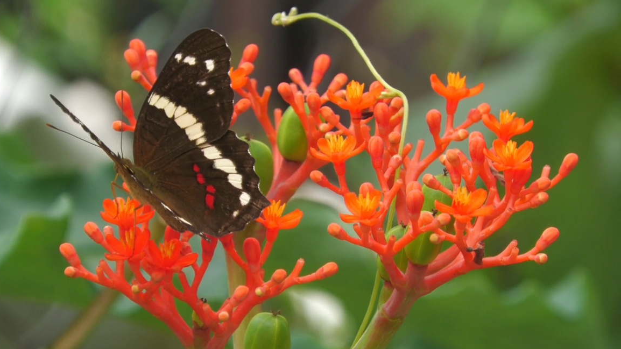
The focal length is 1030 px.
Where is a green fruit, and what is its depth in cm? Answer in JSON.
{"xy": [268, 342], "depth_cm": 18.7}
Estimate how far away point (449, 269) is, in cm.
18.7
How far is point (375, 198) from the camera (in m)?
0.18
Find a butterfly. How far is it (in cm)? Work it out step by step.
Position in the image: (190, 144)
Edge pixels: (184, 38), (203, 237)
Span in pixels = √((203 − 184)² + (237 − 38)²) = 200 px
Real span ≈ 4.0 cm
Depth = focal length × real span / span in pixels = 1030 × 4.0 / 200 = 20.6 cm
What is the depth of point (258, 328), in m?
0.19
